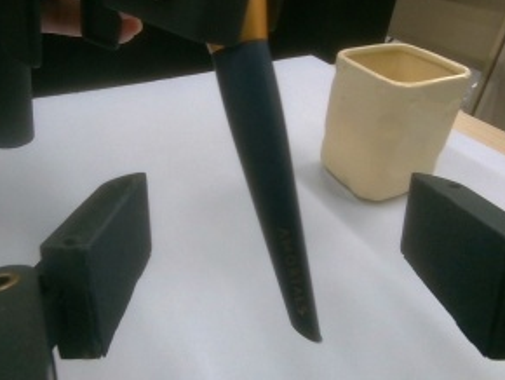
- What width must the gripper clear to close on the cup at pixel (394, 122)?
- 9.8cm
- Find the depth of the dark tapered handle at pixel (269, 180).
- 11.2cm
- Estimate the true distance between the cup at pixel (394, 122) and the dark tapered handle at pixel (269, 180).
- 19.6cm
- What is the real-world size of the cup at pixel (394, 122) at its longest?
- 13.7cm
